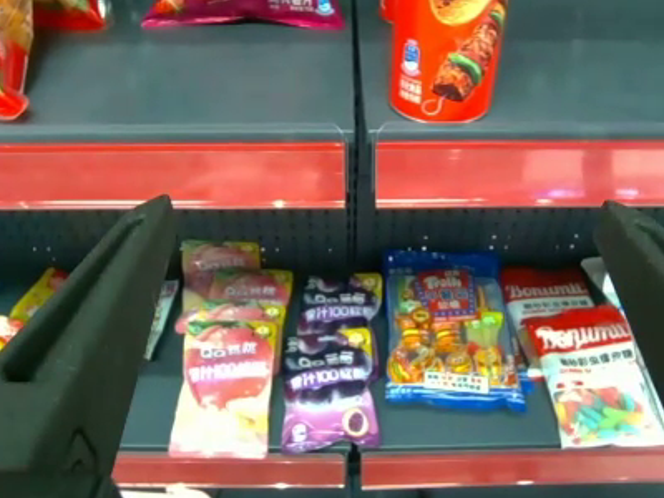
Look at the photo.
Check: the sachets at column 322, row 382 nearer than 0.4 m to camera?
No

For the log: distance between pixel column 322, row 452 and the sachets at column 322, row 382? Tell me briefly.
Just about 0.081 m.

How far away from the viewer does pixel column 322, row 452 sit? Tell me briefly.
Its depth is about 0.605 m.

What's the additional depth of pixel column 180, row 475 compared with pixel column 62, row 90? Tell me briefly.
It's 0.247 m deeper.

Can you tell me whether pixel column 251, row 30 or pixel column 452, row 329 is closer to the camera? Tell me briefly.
Pixel column 251, row 30 is nearer.

